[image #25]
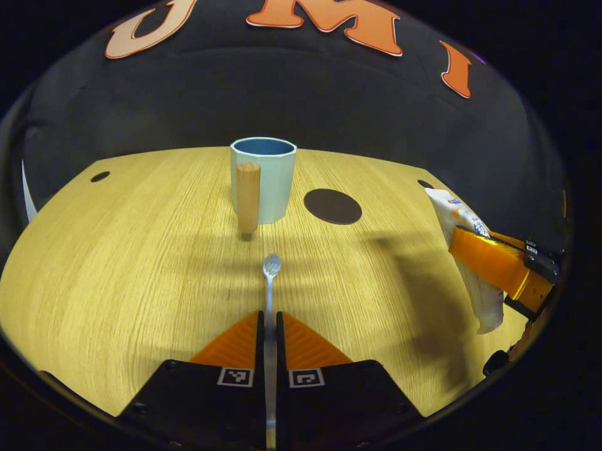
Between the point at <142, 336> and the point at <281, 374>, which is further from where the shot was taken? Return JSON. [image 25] {"value": "point at <142, 336>"}
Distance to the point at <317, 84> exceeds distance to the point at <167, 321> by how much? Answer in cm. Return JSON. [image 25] {"value_cm": 23.2}
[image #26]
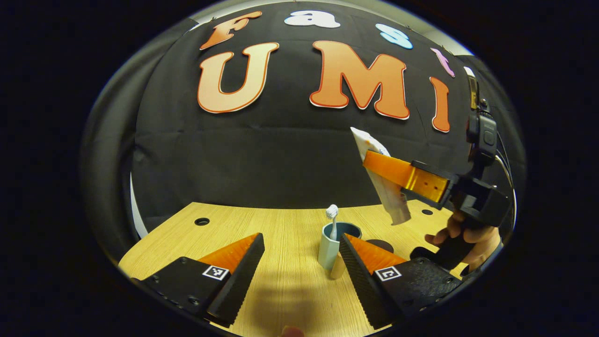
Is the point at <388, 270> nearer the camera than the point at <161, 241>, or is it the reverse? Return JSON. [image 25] {"value": "point at <161, 241>"}
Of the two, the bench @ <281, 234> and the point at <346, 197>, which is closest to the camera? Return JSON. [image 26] {"value": "bench @ <281, 234>"}
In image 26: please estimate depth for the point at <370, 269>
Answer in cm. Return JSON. {"value_cm": 7.2}
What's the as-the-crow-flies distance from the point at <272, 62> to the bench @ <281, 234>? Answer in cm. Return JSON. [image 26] {"value_cm": 61.3}
